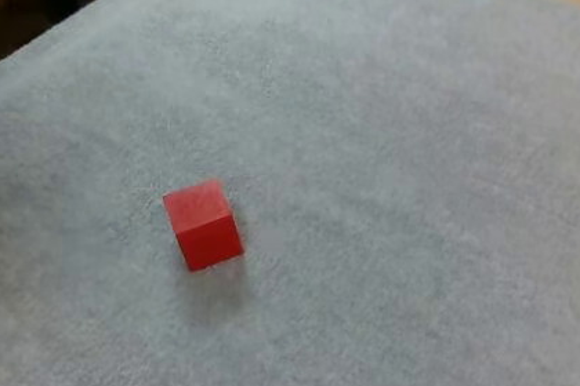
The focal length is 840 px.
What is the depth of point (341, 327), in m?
0.518
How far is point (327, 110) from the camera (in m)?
0.649
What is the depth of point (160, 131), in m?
0.666
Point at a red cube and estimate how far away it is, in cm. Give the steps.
Location: (198, 210)
Opposite edges: (190, 187), (217, 262)
Size in the image = √((217 - 190)² + (262 - 187)²) = 80 px
Real size ≈ 5.3 cm
Depth = focal length × real size / size in the image = 840 × 5.3 / 80 = 55.6 cm
